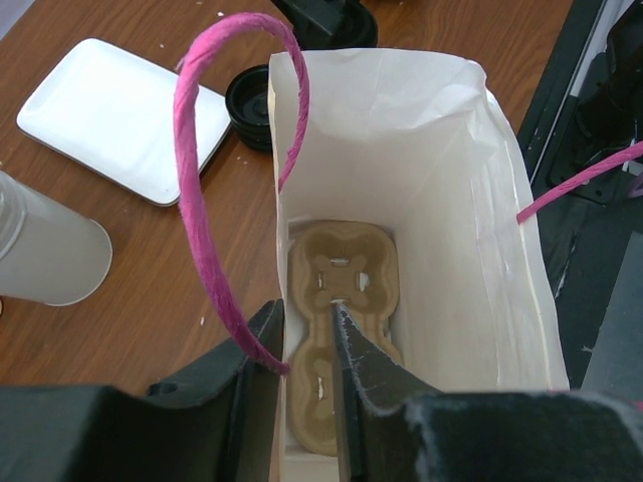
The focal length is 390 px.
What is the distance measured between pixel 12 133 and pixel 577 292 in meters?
0.71

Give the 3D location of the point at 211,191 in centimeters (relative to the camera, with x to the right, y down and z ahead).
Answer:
(-14.0, -6.3, 46.9)

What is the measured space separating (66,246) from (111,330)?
106 mm

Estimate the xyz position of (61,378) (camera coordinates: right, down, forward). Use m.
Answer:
(-0.286, 0.144, 0.416)

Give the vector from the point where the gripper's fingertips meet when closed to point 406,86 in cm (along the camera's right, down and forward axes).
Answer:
(5.3, -11.3, 7.2)

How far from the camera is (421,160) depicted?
27.4 cm

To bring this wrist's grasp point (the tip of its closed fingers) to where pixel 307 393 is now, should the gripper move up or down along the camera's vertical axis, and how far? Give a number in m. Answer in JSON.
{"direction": "down", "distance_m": 0.128}

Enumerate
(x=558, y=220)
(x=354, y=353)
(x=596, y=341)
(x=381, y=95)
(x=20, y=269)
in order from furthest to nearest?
(x=558, y=220) → (x=596, y=341) → (x=20, y=269) → (x=381, y=95) → (x=354, y=353)

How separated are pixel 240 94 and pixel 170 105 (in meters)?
0.09

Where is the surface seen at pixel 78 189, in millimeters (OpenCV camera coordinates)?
(-308, -68, 479)

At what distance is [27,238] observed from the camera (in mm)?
333

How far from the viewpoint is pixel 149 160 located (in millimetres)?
450

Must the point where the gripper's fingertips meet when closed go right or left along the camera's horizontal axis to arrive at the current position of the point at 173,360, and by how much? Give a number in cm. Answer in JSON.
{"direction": "left", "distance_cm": 15.7}

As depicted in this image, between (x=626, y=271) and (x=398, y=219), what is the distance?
0.844 feet

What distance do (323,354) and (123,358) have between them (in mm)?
216

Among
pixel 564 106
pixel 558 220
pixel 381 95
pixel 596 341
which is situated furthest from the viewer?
pixel 564 106

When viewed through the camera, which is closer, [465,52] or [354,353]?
[354,353]

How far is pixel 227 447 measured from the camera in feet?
0.24

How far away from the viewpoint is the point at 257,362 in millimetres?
97

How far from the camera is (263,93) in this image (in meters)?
0.45

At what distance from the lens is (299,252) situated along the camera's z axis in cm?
40.7

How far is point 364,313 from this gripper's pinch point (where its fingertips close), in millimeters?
277

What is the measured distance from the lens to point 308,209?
15.16 inches

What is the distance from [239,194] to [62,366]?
0.27 metres

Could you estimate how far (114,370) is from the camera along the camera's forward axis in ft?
1.36

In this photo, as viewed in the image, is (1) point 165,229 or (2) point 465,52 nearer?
(1) point 165,229

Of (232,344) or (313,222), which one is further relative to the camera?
(313,222)
